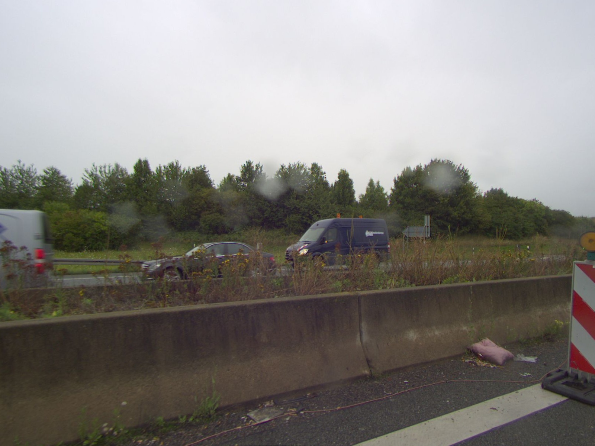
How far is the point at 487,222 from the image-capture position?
54.5 metres

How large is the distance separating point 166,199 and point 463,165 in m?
44.2

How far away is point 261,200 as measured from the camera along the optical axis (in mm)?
52036

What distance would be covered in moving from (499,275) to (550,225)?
62702 millimetres

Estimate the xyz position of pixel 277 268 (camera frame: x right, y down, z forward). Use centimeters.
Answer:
(-25, 55, 459)

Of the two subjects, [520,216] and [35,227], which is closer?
[35,227]

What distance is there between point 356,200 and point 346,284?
53.8m

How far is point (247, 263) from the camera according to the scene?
4015 mm

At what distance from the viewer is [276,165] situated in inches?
2239

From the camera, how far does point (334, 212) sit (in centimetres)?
5329

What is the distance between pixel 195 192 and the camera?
173 ft

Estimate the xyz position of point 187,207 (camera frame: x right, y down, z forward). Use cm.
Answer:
(-1593, -214, 5240)

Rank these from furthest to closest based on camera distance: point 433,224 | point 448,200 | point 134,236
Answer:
point 448,200
point 433,224
point 134,236

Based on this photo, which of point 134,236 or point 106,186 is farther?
point 106,186

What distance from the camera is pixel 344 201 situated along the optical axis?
2176 inches

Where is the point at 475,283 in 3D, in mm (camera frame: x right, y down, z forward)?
(2342, 767, 4925)

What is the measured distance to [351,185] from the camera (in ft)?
185

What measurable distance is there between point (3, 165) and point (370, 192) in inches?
2431

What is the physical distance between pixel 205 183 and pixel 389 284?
5721 centimetres

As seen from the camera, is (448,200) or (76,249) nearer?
(76,249)

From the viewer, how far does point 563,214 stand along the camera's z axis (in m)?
59.2

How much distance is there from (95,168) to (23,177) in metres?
19.2

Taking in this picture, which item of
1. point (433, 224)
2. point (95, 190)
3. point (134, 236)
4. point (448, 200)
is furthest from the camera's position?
point (95, 190)
